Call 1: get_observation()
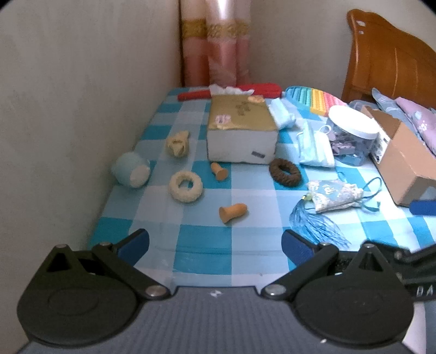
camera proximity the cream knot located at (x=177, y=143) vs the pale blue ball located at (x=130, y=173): The pale blue ball.
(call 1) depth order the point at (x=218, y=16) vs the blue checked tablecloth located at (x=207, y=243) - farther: The point at (x=218, y=16).
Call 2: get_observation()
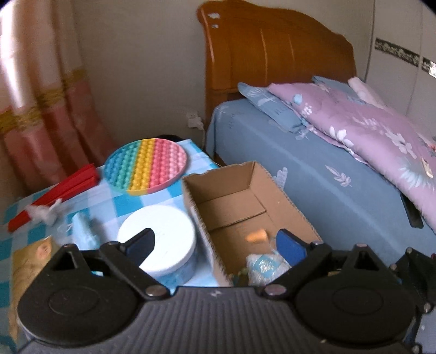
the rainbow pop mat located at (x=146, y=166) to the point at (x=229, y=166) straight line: 204 millimeters.
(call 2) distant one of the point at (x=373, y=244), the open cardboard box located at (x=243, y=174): The point at (x=373, y=244).
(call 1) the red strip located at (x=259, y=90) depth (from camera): 489 millimeters.
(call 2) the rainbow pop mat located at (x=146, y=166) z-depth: 432 millimeters.
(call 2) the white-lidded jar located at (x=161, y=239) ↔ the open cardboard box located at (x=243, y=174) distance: 189 millimeters.
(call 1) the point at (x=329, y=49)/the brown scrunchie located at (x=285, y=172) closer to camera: The brown scrunchie located at (x=285, y=172).
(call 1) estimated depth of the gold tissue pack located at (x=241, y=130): 254 millimeters.
